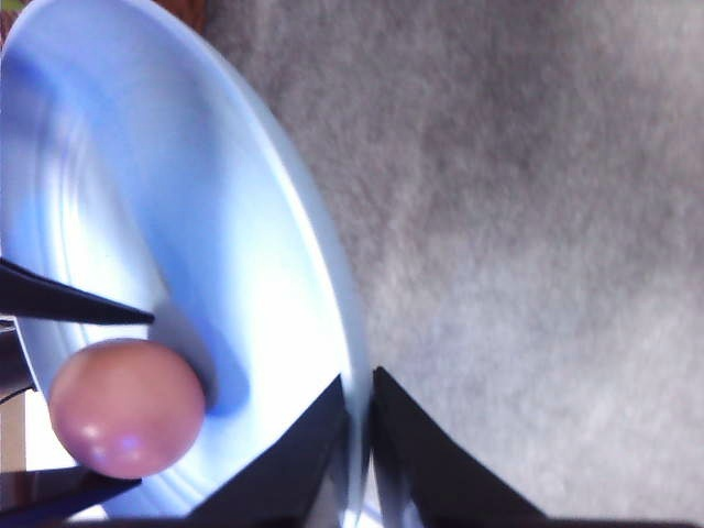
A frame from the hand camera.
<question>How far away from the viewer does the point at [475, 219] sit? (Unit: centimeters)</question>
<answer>18.6 cm</answer>
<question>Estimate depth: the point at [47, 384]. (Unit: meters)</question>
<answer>0.214 m</answer>
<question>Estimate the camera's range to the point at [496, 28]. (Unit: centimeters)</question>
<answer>17.4 cm</answer>
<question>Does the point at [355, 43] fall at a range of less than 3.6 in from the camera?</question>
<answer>no</answer>
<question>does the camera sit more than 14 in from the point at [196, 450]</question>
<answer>no</answer>
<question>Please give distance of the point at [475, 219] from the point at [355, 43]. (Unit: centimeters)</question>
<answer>9.4 cm</answer>
